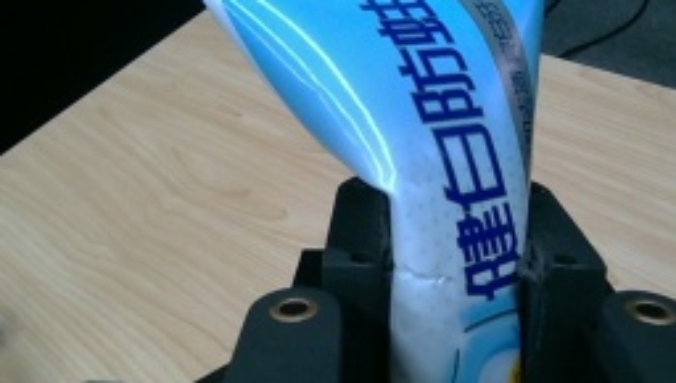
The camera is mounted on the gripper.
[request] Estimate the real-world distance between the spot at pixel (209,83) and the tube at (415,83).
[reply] 48.2 centimetres
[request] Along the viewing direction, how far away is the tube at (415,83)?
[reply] 8.3 centimetres
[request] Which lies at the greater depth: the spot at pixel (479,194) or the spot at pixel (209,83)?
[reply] the spot at pixel (209,83)
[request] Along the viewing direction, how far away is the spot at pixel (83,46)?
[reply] 75.2 centimetres
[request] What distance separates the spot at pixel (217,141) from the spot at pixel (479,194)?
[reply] 41.9 centimetres
